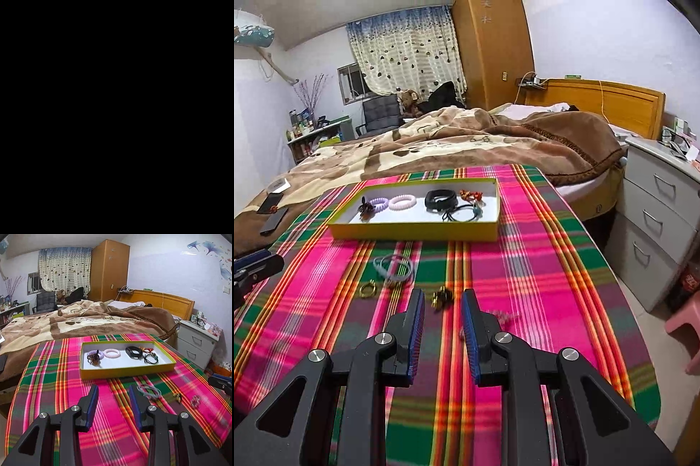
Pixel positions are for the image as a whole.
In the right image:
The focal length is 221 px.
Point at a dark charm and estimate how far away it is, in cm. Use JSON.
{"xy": [441, 296], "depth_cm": 22.2}
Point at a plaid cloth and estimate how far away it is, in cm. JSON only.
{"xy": [532, 272], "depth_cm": 24.2}
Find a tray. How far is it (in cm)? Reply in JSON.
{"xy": [414, 229], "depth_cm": 30.9}
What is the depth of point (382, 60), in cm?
193.8
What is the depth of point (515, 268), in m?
0.251
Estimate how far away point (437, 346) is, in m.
0.187
